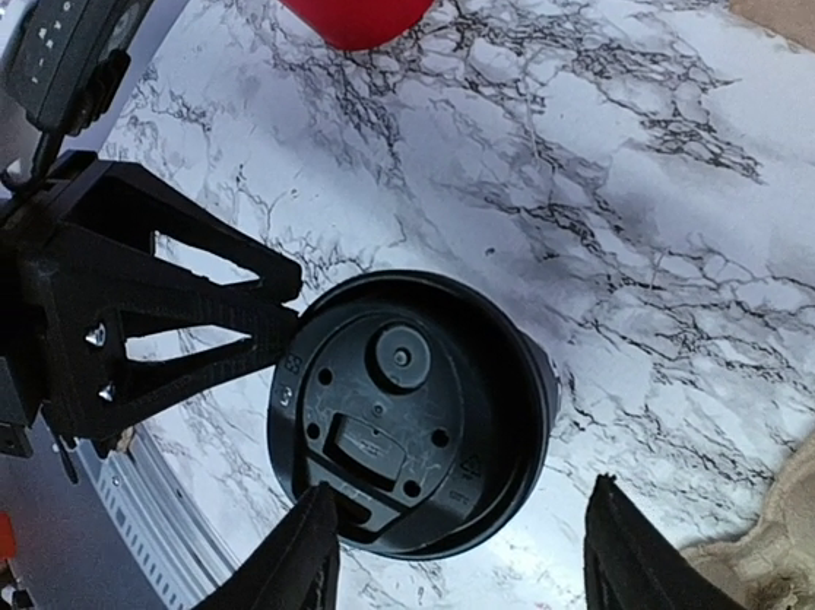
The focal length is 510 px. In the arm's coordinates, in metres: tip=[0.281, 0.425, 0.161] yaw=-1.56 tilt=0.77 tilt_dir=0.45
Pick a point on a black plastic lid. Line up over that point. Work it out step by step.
Black plastic lid: at (414, 402)
Going straight down, the gripper lands at: (502, 483)
Error right in the image ≈ -0.021 m
Error up in the image ≈ 0.021 m
Image right, in the arm's axes = (cos(yaw), sin(yaw)) = (cos(-1.56), sin(-1.56)) = (0.011, -1.000)
Image up, in the arm's axes = (-sin(yaw), cos(yaw)) = (1.000, 0.011)
Move = error right × image right + error up × image up = -0.021 × (0.011, -1.000) + 0.021 × (1.000, 0.011) = (0.021, 0.021) m
Goal = tip + move = (0.281, 0.425) + (0.021, 0.021) = (0.302, 0.446) m
Distance to move = √(0.021² + 0.021²) = 0.030 m
Already lined up (within 0.02 m)? 0.030 ≥ 0.02, so no
